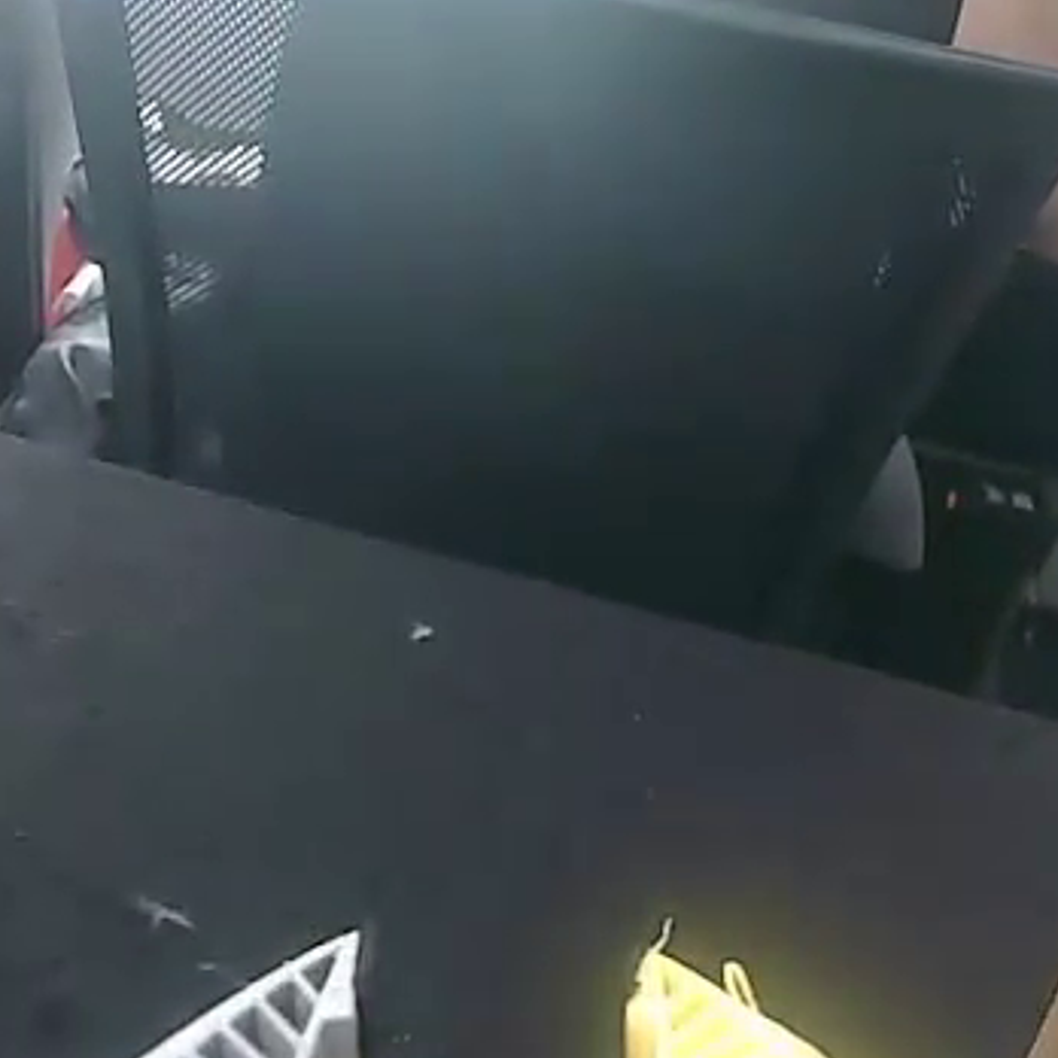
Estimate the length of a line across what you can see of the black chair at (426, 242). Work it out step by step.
Actual size ~ 49.0 cm
Edges: (86, 164), (942, 361)
Size in the image = sqrt((942 - 86)**2 + (361 - 164)**2) = 878 px
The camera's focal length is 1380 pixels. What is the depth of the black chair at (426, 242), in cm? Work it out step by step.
Depth = focal length * actual size / size in the image = 1380 * 49.0 / 878 = 77.0 cm
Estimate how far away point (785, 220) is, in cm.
68.8
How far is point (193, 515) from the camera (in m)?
0.490
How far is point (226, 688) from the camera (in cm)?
40.5
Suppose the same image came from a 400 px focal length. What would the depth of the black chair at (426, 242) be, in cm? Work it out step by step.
Depth = focal length * actual size / size in the image = 400 * 49.0 / 878 = 22.3 cm
